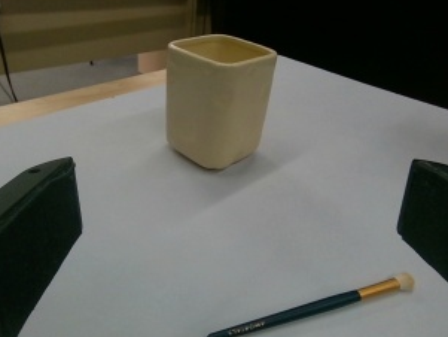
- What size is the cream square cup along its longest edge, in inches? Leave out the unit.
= 5.5
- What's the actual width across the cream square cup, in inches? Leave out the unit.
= 3.9
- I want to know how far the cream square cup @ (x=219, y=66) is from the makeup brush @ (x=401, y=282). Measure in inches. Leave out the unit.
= 8.3
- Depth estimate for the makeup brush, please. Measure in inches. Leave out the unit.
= 9.0
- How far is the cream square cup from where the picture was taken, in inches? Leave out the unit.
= 10.4
